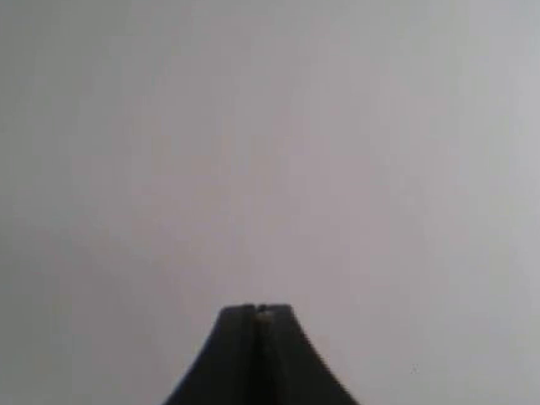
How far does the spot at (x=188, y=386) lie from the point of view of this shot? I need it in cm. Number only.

8.6

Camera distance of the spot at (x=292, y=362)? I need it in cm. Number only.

9.3

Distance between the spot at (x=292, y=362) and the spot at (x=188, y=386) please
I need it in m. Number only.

0.016

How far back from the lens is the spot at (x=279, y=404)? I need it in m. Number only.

0.082

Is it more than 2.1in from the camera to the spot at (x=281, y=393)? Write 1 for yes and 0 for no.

1

